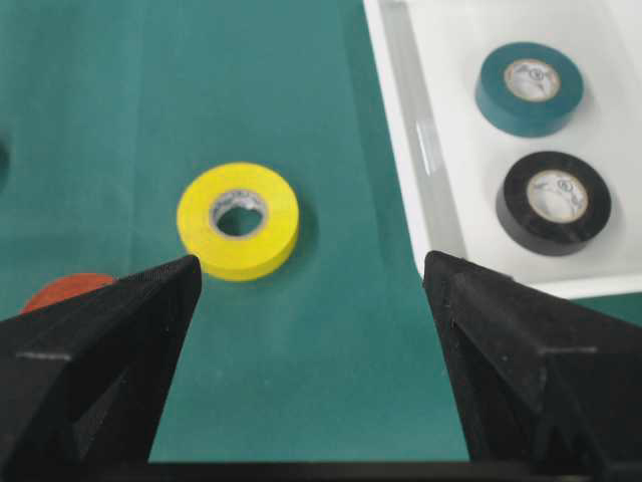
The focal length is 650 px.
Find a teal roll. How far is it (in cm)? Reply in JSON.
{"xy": [529, 87], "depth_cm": 44.2}
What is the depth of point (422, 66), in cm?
46.7
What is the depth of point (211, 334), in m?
0.375
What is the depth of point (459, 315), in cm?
12.5
